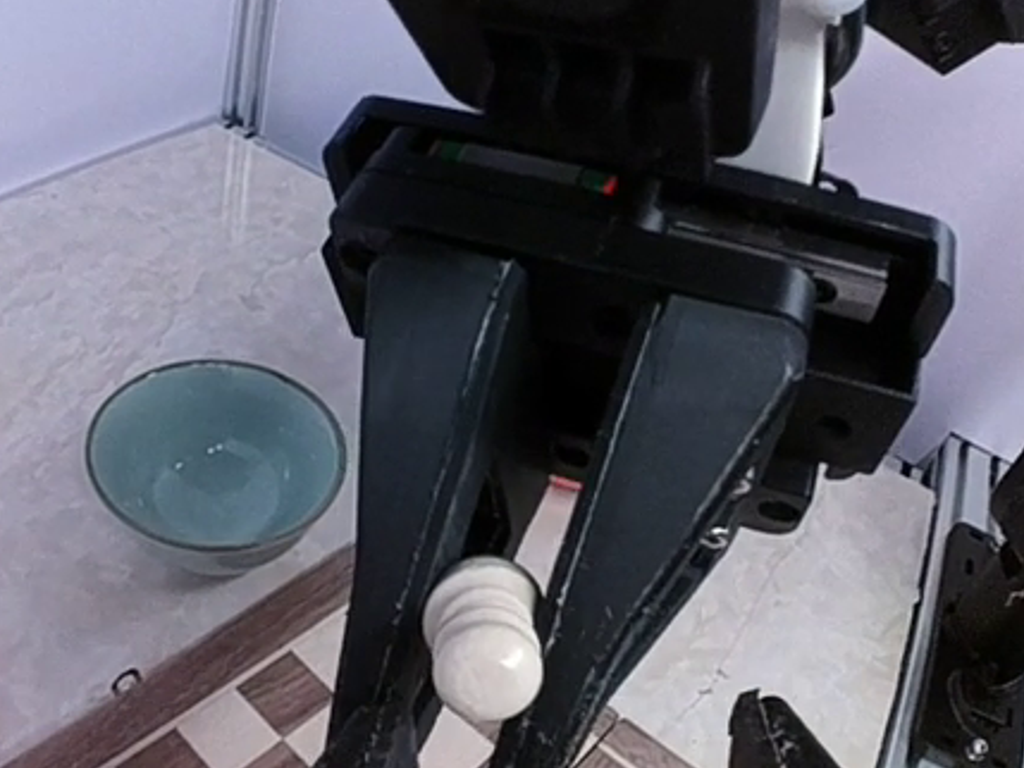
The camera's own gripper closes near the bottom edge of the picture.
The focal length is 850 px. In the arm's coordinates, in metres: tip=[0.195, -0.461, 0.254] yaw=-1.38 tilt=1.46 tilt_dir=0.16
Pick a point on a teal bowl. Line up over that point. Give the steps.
Teal bowl: at (213, 456)
Where the gripper would land: (569, 737)
Error right in the image ≈ -0.123 m
Error up in the image ≈ 0.240 m
Image right, in the arm's axes = (cos(yaw), sin(yaw)) = (cos(-1.38), sin(-1.38)) = (0.190, -0.982)
Image up, in the arm's axes = (-sin(yaw), cos(yaw)) = (0.982, 0.190)
Move = error right × image right + error up × image up = -0.123 × (0.190, -0.982) + 0.240 × (0.982, 0.190) = (0.212, 0.166) m
New position = tip + move = (0.195, -0.461) + (0.212, 0.166) = (0.407, -0.295) m
Length of the move = √(0.212² + 0.166²) = 0.269 m
Lined up before the move (within 0.02 m)? 0.269 ≥ 0.02, so no
